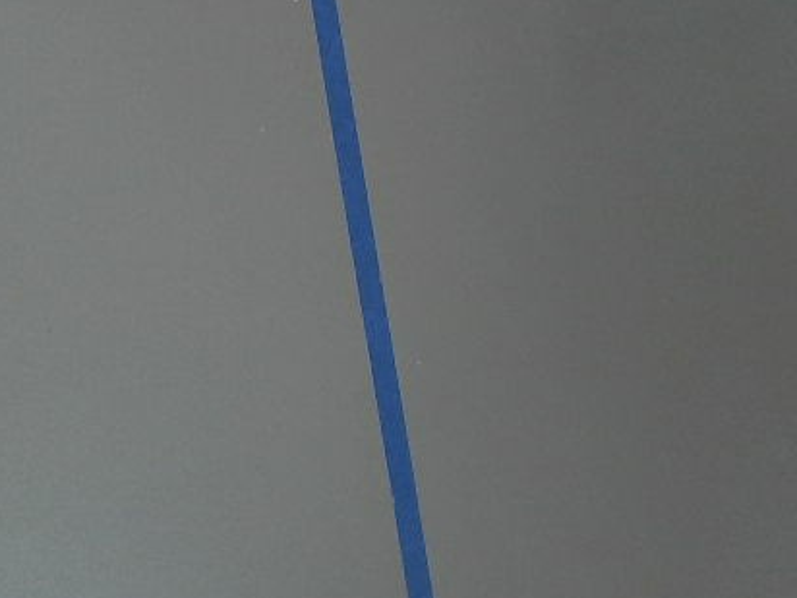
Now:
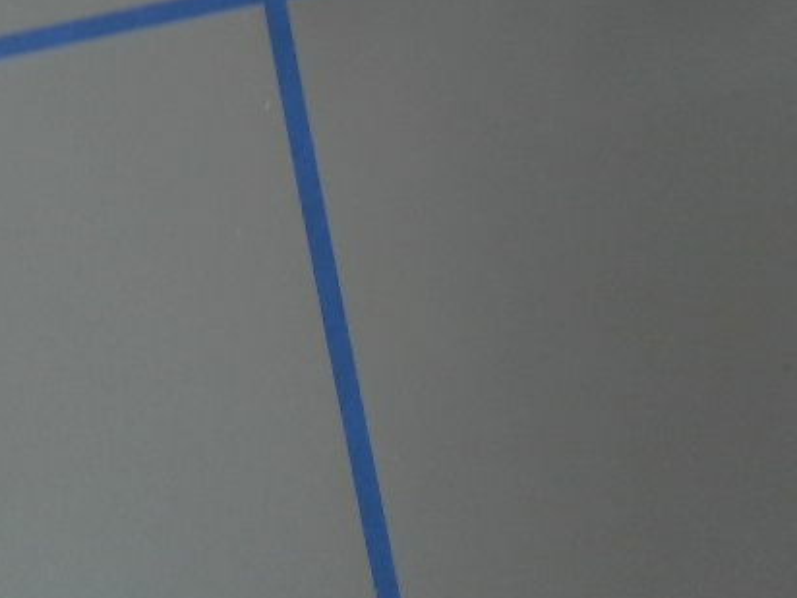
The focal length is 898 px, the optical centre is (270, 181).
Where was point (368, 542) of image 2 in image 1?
[386, 457]
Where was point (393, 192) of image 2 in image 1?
[424, 96]
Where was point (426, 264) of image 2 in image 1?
[456, 171]
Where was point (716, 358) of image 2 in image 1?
[753, 277]
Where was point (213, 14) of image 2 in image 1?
out of view
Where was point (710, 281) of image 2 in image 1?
[750, 197]
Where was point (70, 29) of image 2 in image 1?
out of view
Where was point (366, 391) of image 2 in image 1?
[389, 302]
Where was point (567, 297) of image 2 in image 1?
[601, 209]
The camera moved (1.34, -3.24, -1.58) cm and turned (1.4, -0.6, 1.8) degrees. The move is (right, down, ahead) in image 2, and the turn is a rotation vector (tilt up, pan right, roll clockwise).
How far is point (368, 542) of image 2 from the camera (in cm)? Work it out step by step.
Match in image 1: (386, 457)
Lens distortion: small
Corrected for the turn = (386, 457) rotated by (-1.4, 0.6, -1.8) degrees = (406, 478)
Disparity in y = 478 − 542 = -64 px
Pixels from centre = 478 − 181 = 297 px
Depth = (focal length × move down − pixels from centre × move ahead) / disparity = (898 × (-3.24) − 297 × (-1.58)) / (-64) = (-2909.52 − (-469.26)) / (-64) = -2440.26 / (-64) = 38.1 cm
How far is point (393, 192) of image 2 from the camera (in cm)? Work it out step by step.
Match in image 1: (424, 96)
Lens distortion: small
Corrected for the turn = (424, 96) rotated by (-1.4, 0.6, -1.8) degrees = (431, 113)
Disparity in y = 113 − 192 = -79 px
Pixels from centre = 113 − 181 = -68 px
Depth = (focal length × move down − pixels from centre × move ahead) / disparity = (898 × (-3.24) − (-68) × (-1.58)) / (-79) = (-2909.52 − 107.44) / (-79) = -3016.96 / (-79) = 38.2 cm
